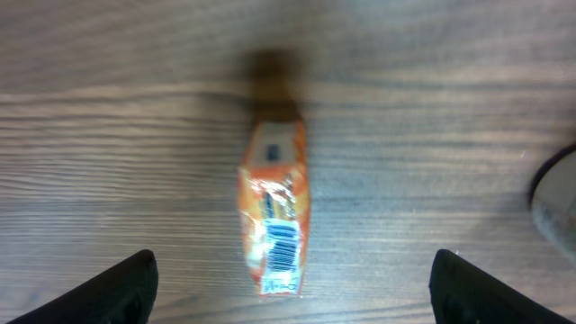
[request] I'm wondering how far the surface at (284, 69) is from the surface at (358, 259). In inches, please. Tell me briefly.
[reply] Estimated: 5.2 inches.
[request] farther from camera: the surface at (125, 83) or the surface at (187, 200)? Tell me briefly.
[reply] My answer is the surface at (187, 200).
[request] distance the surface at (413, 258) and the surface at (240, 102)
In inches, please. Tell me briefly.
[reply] 5.8 inches
